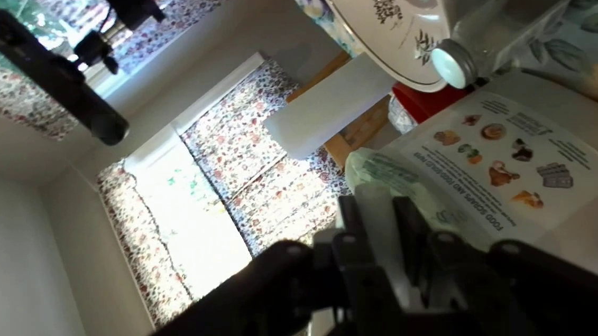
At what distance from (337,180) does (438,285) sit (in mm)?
1611

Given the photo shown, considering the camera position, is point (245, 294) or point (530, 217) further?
point (530, 217)

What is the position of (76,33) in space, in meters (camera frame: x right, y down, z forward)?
(-1.057, -0.644, 1.883)

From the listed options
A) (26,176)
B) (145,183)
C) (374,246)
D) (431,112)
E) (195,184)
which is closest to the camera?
(374,246)

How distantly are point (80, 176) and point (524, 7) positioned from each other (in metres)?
2.56

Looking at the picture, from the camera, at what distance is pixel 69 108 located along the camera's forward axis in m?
0.41

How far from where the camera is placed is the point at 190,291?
5.962 ft

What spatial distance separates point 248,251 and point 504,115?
151.8cm

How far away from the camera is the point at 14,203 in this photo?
85.57 inches

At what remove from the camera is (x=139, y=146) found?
90.95 inches

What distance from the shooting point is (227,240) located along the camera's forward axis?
1.84 m

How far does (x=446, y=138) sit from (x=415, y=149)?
3.3cm

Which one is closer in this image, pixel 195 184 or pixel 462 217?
pixel 462 217

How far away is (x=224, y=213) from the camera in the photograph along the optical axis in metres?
1.90

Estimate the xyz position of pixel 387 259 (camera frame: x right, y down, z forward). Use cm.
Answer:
(3.3, 3.4, 14.3)

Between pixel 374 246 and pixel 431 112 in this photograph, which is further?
pixel 431 112

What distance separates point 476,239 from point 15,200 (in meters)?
2.56

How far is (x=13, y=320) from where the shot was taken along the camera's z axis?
67.26 inches

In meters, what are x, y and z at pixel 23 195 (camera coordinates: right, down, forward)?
(-1.592, 0.158, 2.275)

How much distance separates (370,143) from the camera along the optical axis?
1423mm

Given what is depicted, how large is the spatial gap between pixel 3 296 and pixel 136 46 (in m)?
1.38

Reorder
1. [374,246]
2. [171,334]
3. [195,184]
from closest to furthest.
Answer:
1. [171,334]
2. [374,246]
3. [195,184]

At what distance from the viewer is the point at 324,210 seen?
5.548ft
